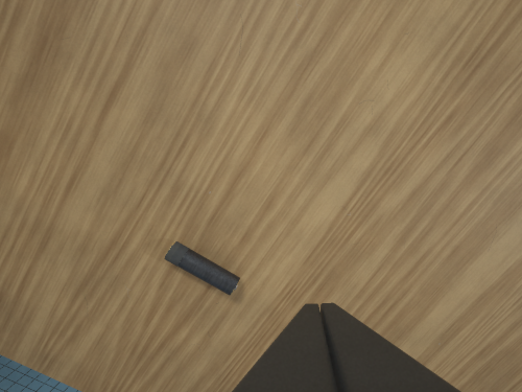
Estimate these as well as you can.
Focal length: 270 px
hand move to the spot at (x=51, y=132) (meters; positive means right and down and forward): [-0.157, -0.076, 0.085]
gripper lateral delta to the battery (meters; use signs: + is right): -0.070
